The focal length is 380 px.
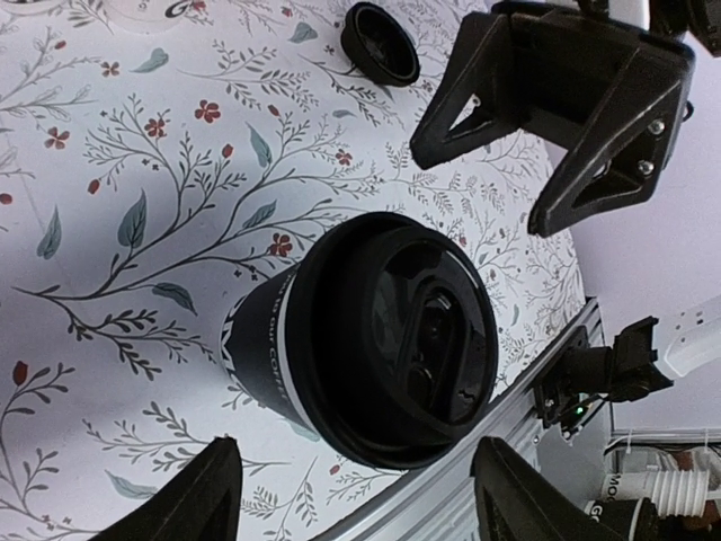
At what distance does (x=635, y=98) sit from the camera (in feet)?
0.321

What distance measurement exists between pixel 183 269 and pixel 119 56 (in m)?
0.137

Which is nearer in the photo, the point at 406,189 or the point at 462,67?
the point at 462,67

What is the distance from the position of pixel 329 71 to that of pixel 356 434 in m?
0.273

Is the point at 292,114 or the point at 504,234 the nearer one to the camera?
the point at 292,114

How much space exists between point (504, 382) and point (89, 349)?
35.5cm

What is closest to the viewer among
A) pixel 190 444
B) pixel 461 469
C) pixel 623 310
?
pixel 190 444

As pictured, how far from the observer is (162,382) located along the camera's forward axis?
0.171 m

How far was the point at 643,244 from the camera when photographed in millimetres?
524

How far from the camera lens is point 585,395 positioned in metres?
0.411

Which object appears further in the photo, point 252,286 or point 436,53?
point 436,53

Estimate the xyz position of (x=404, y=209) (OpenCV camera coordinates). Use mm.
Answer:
(38, -45, 306)

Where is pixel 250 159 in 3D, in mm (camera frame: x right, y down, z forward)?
(-66, -65, 226)

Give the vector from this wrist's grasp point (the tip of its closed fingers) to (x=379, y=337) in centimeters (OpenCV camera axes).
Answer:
(0.5, -3.3, 0.5)

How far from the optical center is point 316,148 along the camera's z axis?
0.851ft

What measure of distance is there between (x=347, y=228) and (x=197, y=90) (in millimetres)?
164

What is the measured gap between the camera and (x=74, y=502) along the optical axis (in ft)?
0.416

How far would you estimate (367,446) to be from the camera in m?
0.100

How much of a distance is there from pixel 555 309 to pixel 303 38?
1.442 feet

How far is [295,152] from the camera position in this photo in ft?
0.814

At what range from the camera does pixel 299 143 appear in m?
0.251

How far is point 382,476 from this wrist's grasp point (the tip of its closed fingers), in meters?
0.181

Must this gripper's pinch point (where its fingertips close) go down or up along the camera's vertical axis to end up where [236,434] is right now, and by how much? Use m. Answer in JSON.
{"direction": "down", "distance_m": 0.041}

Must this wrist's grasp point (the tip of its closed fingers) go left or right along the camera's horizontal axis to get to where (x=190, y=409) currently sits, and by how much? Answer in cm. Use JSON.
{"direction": "left", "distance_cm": 8.7}

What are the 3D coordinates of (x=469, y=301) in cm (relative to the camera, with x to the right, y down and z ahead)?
(3.9, 1.3, 13.2)

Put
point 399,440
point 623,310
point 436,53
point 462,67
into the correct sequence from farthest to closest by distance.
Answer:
point 623,310, point 436,53, point 462,67, point 399,440

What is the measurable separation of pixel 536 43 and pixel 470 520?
37.2cm
